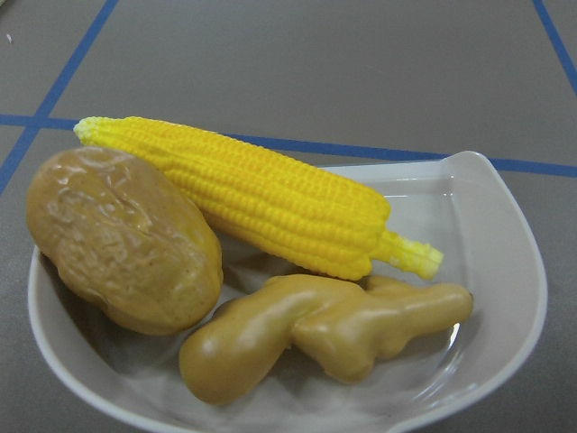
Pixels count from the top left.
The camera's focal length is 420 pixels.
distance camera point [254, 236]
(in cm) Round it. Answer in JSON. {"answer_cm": 20}
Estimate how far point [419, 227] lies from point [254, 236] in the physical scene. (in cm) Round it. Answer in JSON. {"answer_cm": 10}
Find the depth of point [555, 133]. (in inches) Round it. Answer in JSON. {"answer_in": 12}
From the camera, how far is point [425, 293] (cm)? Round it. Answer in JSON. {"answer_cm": 18}
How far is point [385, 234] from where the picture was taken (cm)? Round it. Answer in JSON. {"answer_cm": 19}
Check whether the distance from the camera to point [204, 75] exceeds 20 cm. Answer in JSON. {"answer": true}
